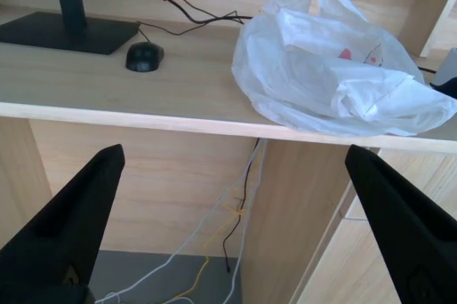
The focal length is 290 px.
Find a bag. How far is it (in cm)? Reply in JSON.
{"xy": [327, 75], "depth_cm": 25.0}
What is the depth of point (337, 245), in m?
0.475
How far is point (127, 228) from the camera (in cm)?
113.2
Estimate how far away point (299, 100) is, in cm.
30.3
